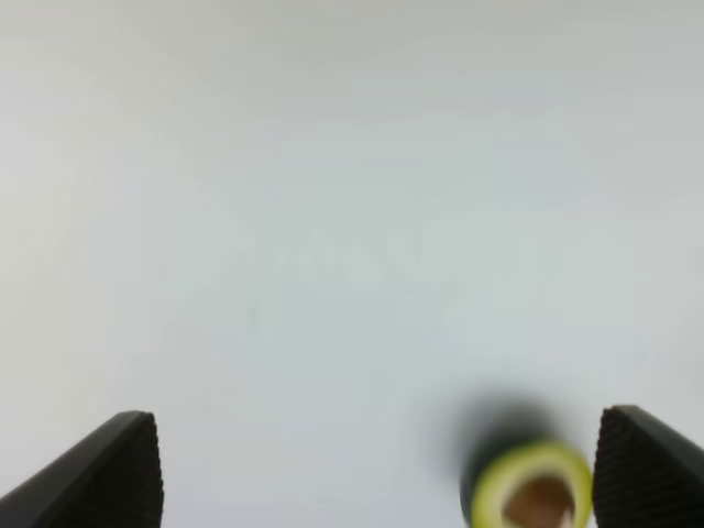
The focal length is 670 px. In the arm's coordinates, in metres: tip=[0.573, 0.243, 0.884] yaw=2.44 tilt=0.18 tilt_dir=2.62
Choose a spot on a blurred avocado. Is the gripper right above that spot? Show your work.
Blurred avocado: at (528, 495)
Spot straight below the gripper: (296, 203)
Offset right in the picture ≈ 0.093 m
Offset up in the picture ≈ -0.129 m
Picture right, in the arm's axes = (cos(yaw), sin(yaw)) = (cos(2.44), sin(2.44)) = (-0.764, 0.645)
Picture up, in the arm's axes = (-sin(yaw), cos(yaw)) = (-0.645, -0.764)
Move = offset right · picture right + offset up · picture up = 0.093 · (-0.764, 0.645) + (-0.129) · (-0.645, -0.764) = (0.012, 0.159) m
Target = tip + move = (0.573, 0.243) + (0.012, 0.159) = (0.585, 0.402) m
Length of the move = √(0.012² + 0.159²) = 0.159 m
Lined up (within 0.02 m)? 0.159 ≥ 0.02, so no
